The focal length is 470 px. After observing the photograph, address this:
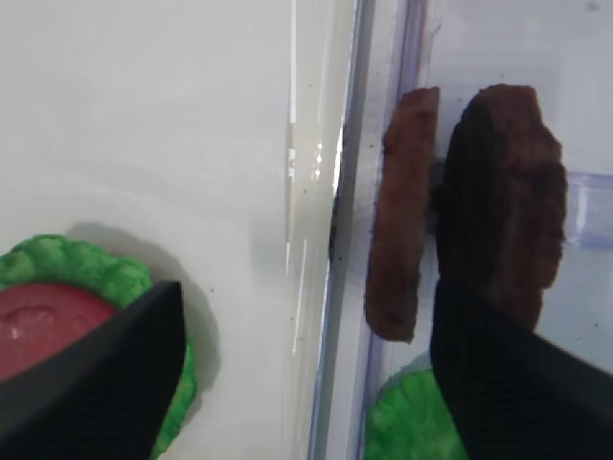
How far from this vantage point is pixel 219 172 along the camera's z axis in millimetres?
222

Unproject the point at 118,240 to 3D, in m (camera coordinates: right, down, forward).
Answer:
(-0.094, 0.012, 0.231)

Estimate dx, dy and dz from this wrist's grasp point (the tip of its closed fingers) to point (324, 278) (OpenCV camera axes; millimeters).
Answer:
(8, 6, 106)

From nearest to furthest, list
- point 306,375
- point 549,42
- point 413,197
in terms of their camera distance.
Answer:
point 413,197
point 549,42
point 306,375

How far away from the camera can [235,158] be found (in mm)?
221

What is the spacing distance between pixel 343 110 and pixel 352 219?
0.051m

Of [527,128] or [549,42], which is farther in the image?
[549,42]

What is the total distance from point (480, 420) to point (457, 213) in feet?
0.322

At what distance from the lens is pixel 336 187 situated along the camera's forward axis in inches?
8.70

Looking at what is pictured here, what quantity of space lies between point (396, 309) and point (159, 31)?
0.164 m

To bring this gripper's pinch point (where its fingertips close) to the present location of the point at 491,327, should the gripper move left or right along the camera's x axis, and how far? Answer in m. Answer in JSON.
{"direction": "right", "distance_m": 0.036}

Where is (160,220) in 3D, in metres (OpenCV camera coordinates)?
(-0.072, 0.003, 0.227)

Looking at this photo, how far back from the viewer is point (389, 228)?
5.05 inches

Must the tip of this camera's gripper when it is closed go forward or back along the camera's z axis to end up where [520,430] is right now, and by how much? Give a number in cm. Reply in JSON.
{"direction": "back", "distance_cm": 4.5}

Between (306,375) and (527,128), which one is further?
(306,375)

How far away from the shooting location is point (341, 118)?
0.216m

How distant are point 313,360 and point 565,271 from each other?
0.417 feet

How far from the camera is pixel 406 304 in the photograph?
137mm

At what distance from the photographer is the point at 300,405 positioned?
23.8 centimetres

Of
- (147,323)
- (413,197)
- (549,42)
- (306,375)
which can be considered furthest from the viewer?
(306,375)

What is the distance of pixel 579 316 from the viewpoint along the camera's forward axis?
0.223m

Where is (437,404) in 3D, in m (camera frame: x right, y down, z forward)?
(0.056, 0.082, 0.204)

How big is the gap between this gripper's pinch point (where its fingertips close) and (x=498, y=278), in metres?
0.054

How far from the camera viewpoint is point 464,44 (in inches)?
8.16

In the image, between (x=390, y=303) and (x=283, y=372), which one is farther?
(x=283, y=372)

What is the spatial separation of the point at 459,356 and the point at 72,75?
20.9 cm

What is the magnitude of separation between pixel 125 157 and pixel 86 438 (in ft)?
0.568
